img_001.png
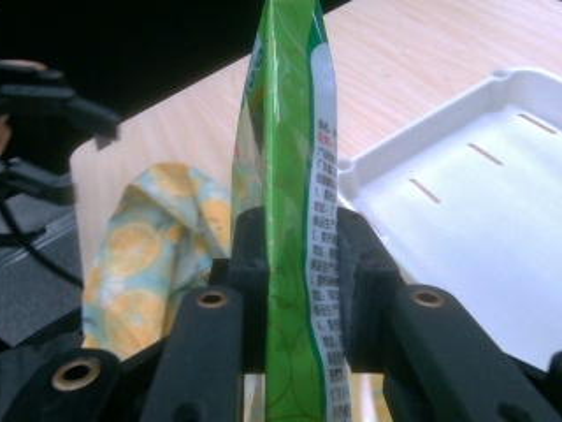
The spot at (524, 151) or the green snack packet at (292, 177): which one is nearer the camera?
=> The green snack packet at (292, 177), by the look of it.
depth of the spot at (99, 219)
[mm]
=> About 410 millimetres.
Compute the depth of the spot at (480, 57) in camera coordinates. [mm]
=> About 416 millimetres from the camera.
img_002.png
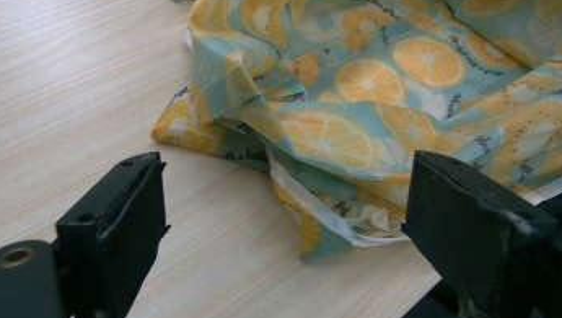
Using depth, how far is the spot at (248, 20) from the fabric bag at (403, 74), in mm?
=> Somewhere around 124 millimetres.
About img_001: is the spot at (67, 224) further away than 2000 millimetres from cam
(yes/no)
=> no
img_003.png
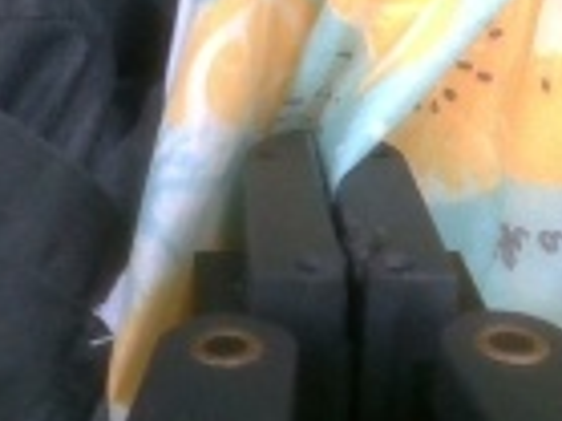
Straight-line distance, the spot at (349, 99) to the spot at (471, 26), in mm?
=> Estimated: 15 millimetres.
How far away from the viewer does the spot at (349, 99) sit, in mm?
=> I'd say 99 millimetres.
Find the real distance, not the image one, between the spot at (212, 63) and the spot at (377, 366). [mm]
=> Somewhere around 39 millimetres.
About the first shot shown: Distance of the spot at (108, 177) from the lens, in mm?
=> Roughly 451 millimetres.
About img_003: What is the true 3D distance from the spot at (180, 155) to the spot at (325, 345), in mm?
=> It's about 32 millimetres.
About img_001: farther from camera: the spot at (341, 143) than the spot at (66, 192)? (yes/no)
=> yes
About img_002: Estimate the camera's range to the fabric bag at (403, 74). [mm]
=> I'd say 252 millimetres.
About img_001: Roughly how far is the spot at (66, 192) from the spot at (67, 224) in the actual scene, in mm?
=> Close to 1196 millimetres.
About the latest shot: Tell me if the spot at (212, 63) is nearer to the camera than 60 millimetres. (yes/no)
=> no
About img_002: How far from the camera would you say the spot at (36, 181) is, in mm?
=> Depth: 180 millimetres.
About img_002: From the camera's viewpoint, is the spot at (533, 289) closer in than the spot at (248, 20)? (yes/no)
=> yes
